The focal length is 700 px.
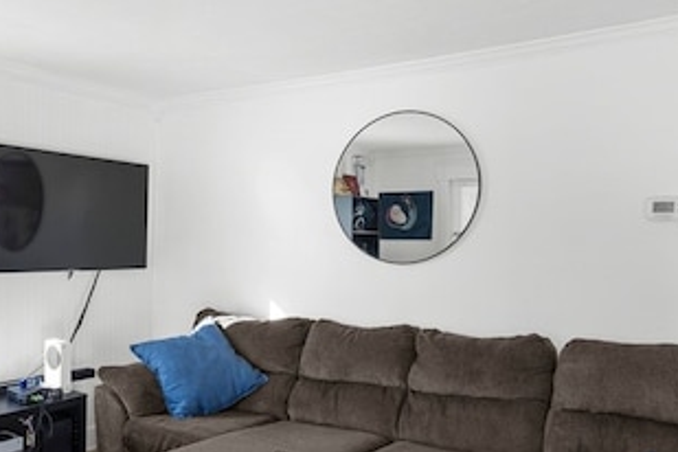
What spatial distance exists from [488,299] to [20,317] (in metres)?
2.57

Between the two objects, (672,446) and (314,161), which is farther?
(314,161)

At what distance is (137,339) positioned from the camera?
15.5 ft

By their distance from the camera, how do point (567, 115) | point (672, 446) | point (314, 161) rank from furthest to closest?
point (314, 161) > point (567, 115) > point (672, 446)

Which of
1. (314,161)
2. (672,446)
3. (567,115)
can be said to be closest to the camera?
(672,446)

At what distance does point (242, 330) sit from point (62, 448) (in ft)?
3.93

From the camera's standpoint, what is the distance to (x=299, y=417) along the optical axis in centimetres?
365

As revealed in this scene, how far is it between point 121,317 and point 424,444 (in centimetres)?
225

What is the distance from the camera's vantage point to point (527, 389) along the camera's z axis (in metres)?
3.32

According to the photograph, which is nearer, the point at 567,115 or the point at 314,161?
the point at 567,115

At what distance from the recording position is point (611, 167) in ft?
11.6

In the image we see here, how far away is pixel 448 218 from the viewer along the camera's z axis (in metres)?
3.88

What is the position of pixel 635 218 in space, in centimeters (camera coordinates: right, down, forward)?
(129, -3, 349)

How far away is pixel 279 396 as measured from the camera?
3.76m

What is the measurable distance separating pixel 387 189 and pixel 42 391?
2.19 metres

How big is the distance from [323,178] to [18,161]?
5.77 feet

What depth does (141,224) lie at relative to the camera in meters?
4.53

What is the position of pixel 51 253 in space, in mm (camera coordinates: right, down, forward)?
(-1640, 154, 3802)

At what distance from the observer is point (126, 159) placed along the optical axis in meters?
4.61

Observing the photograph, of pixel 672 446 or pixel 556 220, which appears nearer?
pixel 672 446

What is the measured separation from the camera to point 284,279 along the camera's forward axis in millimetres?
4370

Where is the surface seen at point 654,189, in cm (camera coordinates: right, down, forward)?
(135, -15, 346)

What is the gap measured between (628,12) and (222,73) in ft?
6.67
